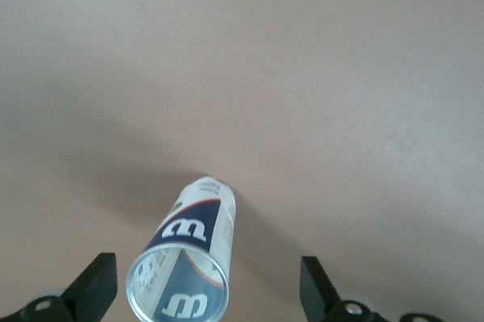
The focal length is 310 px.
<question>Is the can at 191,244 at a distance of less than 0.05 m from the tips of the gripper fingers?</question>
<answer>no</answer>
